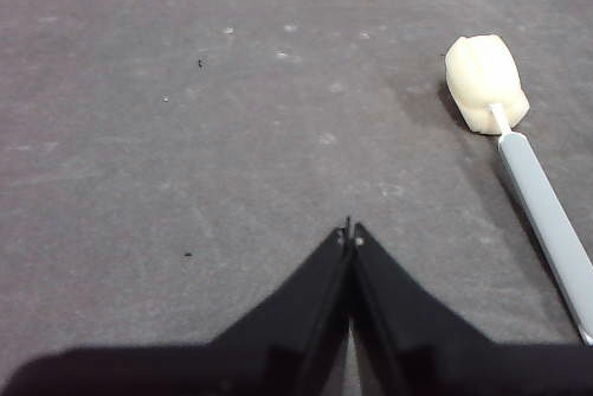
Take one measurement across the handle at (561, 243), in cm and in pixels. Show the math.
Physical span ≈ 1.9 cm
Opposite edges: (544, 252), (576, 237)
Apparent span = √((576 − 544)² + (252 − 237)²) = 35 px
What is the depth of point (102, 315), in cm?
25.6
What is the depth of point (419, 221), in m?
0.322
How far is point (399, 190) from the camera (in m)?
0.347
